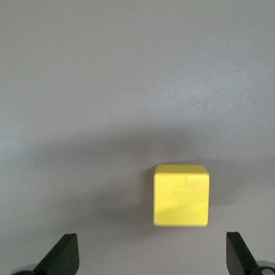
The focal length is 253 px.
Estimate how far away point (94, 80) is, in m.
0.265
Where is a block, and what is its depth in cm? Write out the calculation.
Pixel: (181, 194)
Opposite edges: (181, 164), (181, 226)
Size in pixels = 226 - 164 = 62 px
Real size ≈ 6.1 cm
Distance = focal length · real size / size in pixels = 253 · 6.1 / 62 = 24.9 cm
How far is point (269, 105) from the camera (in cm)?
26.8
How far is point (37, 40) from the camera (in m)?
0.261
